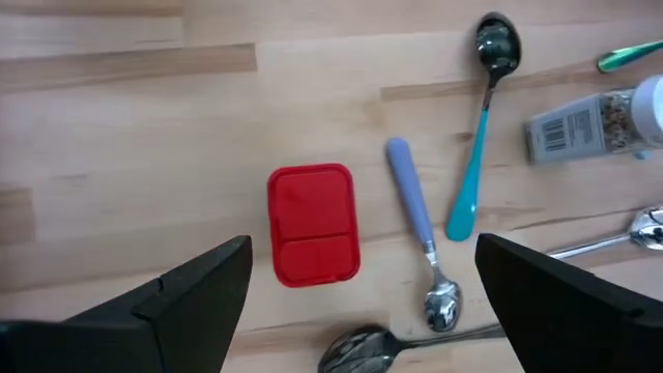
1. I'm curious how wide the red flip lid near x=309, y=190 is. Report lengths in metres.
0.047 m.
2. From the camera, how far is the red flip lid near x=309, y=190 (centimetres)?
18.4 cm.
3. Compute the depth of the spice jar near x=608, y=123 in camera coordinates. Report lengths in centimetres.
21.4 cm.
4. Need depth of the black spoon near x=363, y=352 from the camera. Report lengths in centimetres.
24.2 cm.
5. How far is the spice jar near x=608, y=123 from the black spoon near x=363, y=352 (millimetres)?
225 mm.
